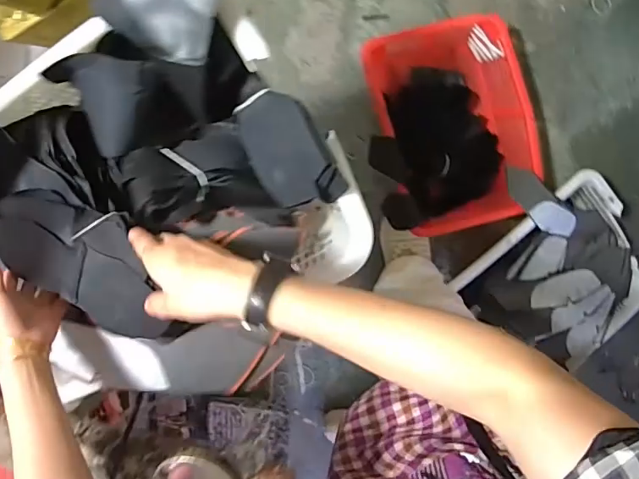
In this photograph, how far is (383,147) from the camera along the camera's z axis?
976mm

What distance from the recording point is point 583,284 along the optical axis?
1011mm

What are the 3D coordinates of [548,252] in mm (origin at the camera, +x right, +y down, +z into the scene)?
(491, 32, 1042)

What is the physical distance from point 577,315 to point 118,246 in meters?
0.938

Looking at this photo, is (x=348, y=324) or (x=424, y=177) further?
(x=424, y=177)

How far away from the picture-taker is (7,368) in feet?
1.308

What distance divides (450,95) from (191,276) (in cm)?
81.9

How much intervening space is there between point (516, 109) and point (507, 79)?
6.2 centimetres

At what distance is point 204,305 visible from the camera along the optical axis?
14.71 inches

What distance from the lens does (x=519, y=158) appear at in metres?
0.998

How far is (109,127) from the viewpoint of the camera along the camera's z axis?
48.9cm

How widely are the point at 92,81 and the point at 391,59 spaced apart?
0.668m

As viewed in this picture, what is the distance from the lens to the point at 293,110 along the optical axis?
457mm

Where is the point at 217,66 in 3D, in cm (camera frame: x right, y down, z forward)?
(-9.5, -16.3, 46.4)

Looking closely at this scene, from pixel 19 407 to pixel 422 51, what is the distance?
0.915 meters

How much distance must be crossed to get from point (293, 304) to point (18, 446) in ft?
0.874

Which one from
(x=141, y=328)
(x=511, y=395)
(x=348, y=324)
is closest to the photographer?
(x=511, y=395)

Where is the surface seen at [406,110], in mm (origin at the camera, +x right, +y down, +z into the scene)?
(176, -257, 1010)

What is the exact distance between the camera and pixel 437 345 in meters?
0.321

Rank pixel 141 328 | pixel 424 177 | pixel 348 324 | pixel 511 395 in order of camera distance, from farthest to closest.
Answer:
pixel 424 177 > pixel 141 328 > pixel 348 324 > pixel 511 395

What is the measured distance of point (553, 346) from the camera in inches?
40.61
